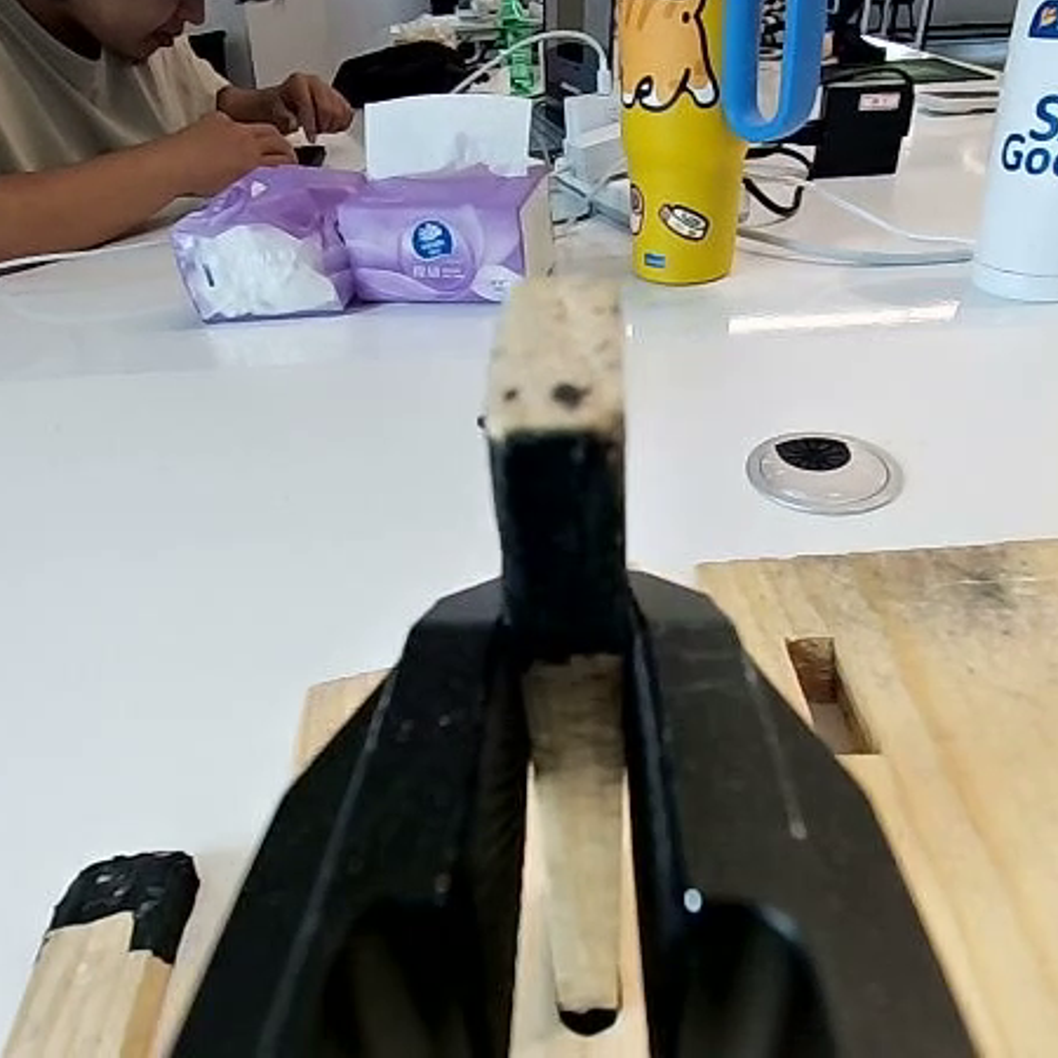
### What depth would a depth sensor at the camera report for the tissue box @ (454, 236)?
437 millimetres.

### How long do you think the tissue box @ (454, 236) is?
134 millimetres.

